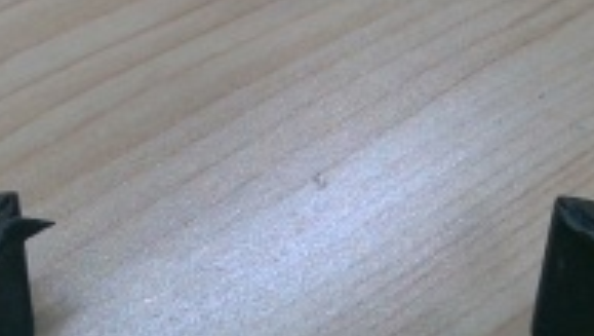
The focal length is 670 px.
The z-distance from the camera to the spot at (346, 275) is 11.4 cm.
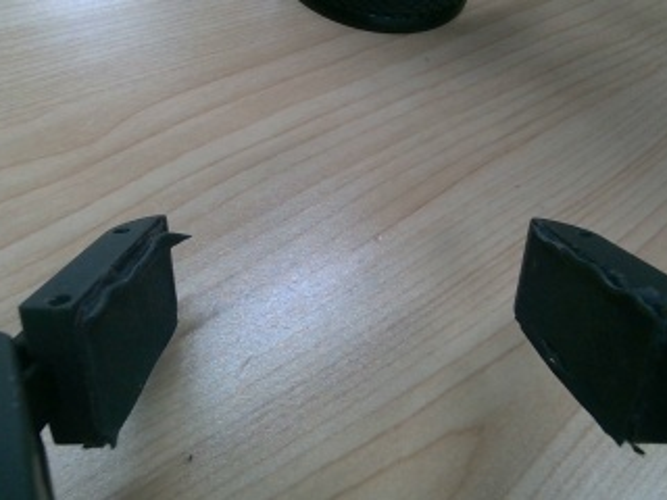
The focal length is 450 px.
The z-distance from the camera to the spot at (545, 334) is 9.1 cm.
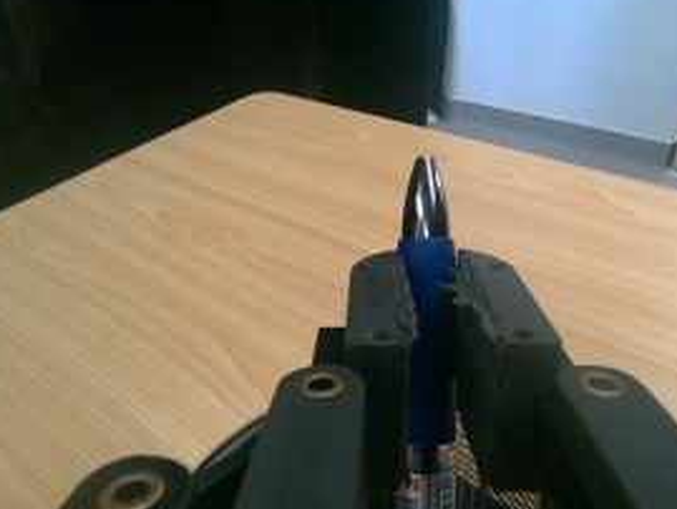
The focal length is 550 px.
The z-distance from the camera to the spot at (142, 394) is 25.9 cm.
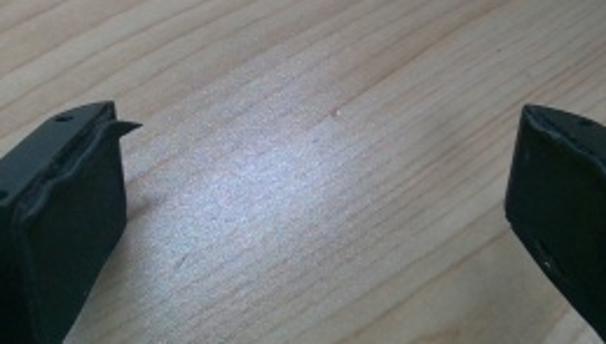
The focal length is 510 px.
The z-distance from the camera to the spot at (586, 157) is 7.8 cm.
